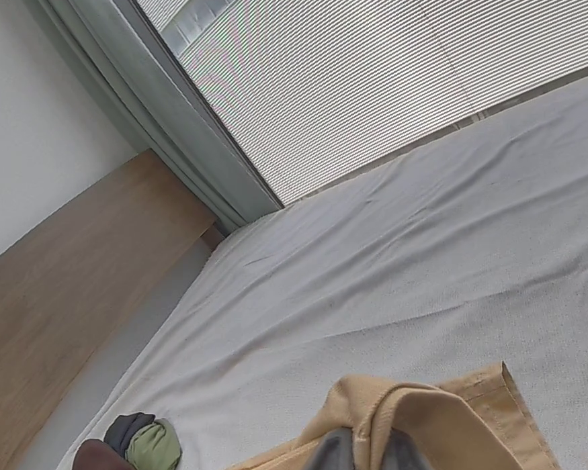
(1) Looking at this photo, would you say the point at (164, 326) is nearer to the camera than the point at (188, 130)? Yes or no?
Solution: Yes.
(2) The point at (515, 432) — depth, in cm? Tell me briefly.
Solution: Depth: 21.3cm.
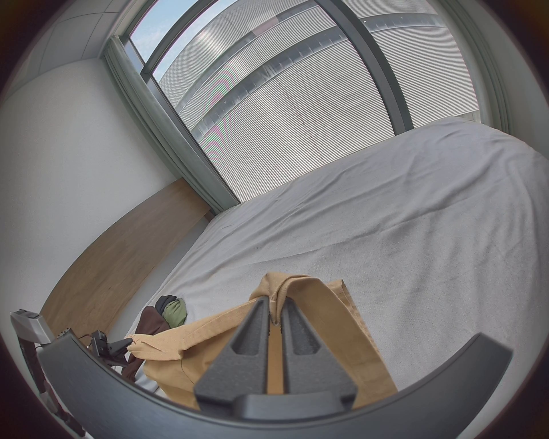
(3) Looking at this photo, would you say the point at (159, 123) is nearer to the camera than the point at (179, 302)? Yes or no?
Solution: No.
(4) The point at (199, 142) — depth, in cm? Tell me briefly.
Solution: Depth: 110.4cm.
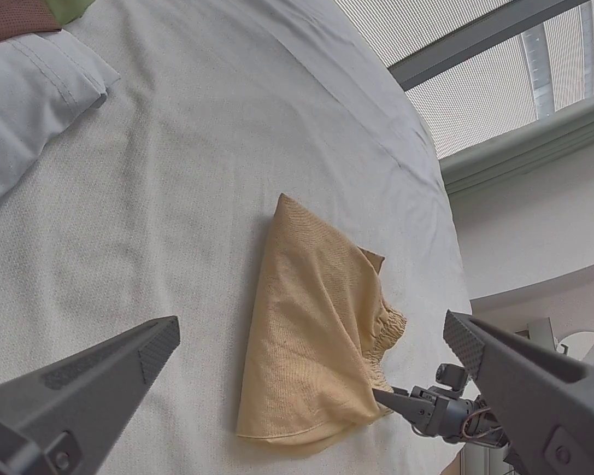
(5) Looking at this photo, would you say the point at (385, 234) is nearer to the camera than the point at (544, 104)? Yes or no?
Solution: Yes.
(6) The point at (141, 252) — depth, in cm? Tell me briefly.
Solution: Depth: 20.8cm.
